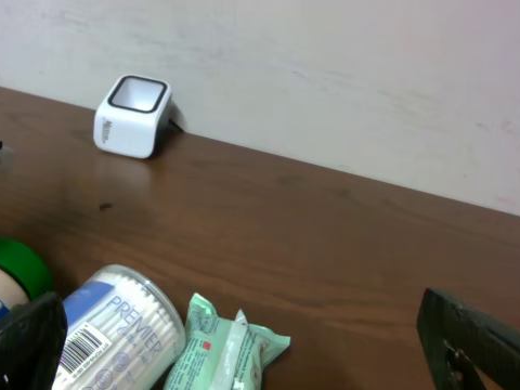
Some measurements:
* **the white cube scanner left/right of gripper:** Left.
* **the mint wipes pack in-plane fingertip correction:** 0cm left / 12cm down.
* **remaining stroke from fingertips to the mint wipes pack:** 10cm.
